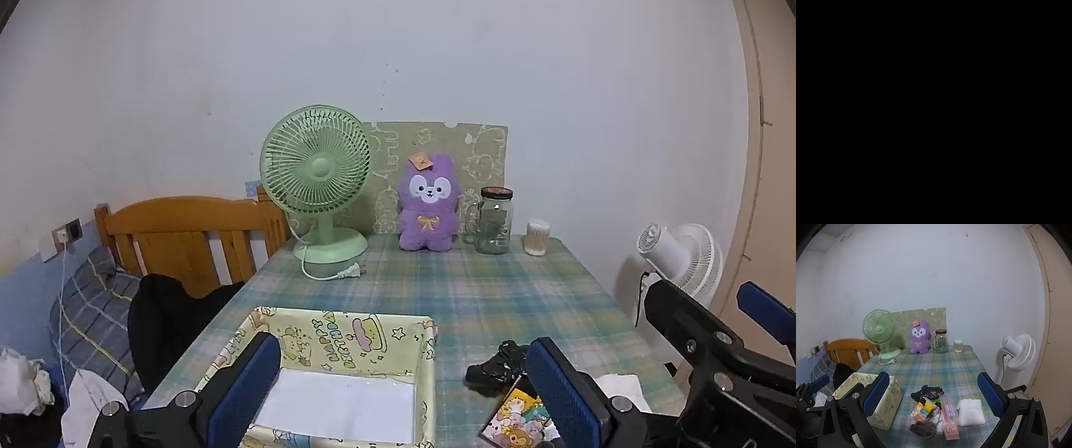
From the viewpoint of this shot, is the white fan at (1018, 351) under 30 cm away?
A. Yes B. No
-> B
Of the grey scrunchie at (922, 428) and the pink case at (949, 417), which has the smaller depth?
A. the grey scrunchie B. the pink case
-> A
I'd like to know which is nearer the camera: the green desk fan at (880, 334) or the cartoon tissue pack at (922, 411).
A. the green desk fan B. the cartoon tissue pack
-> B
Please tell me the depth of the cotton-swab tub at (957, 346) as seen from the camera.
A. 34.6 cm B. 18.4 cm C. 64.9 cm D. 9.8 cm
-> C
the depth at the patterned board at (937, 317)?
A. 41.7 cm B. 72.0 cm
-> B
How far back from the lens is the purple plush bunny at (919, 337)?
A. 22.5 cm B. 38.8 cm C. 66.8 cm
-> C
